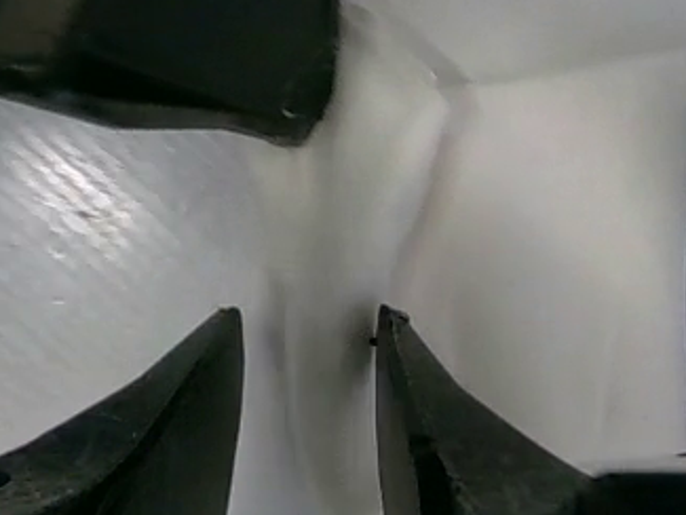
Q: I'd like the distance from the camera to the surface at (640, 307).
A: Approx. 6.7 inches
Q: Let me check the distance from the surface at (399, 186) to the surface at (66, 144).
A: Approx. 2.6 inches
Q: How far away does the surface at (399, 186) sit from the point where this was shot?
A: Approx. 6.5 inches
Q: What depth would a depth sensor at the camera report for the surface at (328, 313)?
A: Approx. 6.7 inches
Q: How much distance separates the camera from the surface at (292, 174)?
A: Approx. 6.5 inches
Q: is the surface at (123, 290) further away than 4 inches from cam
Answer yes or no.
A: Yes
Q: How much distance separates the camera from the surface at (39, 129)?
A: Approx. 6.5 inches
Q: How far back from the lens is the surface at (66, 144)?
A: Approx. 6.5 inches
